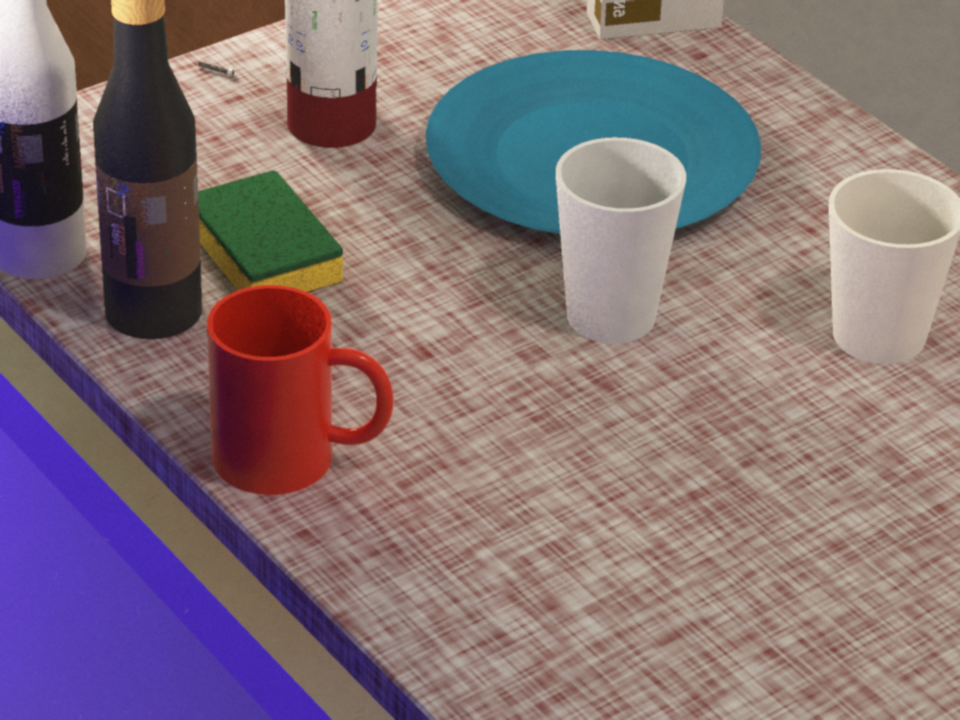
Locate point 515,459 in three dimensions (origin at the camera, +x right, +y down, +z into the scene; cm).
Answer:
(2.1, 5.8, 172.3)

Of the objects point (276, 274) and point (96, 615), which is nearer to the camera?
point (96, 615)

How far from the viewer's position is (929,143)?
3283mm

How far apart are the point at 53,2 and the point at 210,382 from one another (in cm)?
167.9

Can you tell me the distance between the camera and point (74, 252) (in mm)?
1851

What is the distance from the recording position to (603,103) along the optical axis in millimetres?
2016

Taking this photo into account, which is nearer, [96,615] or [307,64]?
[96,615]

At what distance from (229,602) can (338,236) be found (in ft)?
2.750

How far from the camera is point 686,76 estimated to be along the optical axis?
2.024m

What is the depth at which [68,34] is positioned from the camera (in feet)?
10.719

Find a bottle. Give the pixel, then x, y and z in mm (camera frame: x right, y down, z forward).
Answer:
[147,183], at (-194, -103, 1732)

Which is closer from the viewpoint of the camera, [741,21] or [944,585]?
[944,585]

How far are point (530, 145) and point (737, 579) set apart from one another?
17.10 inches

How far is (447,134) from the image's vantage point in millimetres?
1964

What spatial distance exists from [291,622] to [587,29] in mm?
761

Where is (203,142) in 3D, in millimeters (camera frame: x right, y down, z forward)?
(-184, -145, 1973)

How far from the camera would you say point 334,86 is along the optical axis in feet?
6.371

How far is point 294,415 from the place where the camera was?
1661 mm
